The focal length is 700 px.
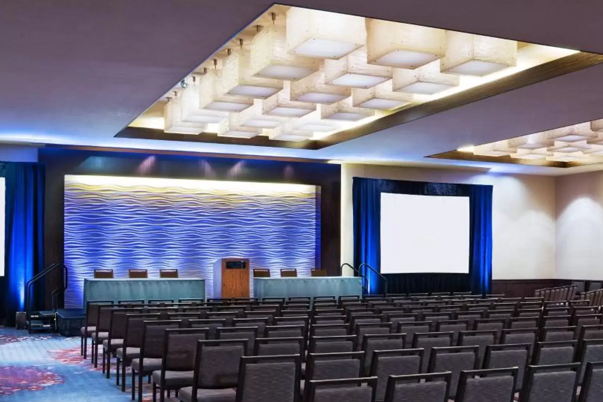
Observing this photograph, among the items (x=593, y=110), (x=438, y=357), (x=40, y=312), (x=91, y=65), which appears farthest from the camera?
(x=40, y=312)

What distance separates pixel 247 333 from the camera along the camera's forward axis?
584 centimetres

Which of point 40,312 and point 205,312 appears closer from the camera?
point 205,312

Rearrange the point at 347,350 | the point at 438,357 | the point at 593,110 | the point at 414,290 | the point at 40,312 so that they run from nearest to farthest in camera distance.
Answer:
the point at 438,357
the point at 347,350
the point at 593,110
the point at 40,312
the point at 414,290

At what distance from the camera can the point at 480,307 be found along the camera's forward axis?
9797 millimetres

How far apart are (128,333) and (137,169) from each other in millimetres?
8444

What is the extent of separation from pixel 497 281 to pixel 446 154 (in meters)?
4.72

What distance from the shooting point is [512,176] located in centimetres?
1946

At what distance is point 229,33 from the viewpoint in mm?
6920

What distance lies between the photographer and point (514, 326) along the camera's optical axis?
22.9ft

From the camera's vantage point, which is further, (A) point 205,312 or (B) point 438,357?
(A) point 205,312

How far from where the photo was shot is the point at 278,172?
16.3m

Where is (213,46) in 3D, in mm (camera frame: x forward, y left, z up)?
(7358, 915, 1574)

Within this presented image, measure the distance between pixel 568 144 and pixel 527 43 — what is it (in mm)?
6766

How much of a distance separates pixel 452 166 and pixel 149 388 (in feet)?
40.8

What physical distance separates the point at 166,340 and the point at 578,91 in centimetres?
654

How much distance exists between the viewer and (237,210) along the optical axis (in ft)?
54.1

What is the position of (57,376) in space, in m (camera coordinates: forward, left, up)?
(8.07, 2.91, -2.09)

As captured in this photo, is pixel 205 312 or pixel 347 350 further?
pixel 205 312

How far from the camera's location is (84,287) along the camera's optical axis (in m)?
12.9

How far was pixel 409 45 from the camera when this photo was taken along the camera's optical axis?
24.5 feet

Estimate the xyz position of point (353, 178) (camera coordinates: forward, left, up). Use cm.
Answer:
(1726, -124, 51)

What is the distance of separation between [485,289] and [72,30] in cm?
1415
